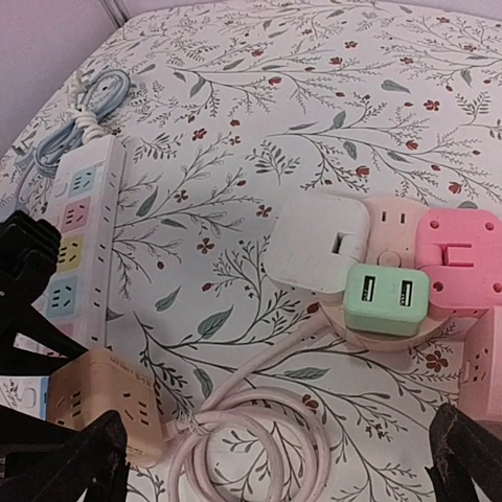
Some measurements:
Given the fingertips' 7 inches straight-line range, does the white power strip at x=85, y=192 lie in range?
Answer: Nope.
Which lateral direction should the beige cube socket be displaced in so that it is horizontally centred in the frame, the camera remaining stationary?
Answer: Right.
From the beige cube socket, which vertical direction in the image leads to the white power strip? Say up or down.
Answer: Up.
Imagine the robot picked up the beige cube socket and placed it at the white power strip. Would it have moved the object closer to the camera or farther from the camera?
Answer: Farther.
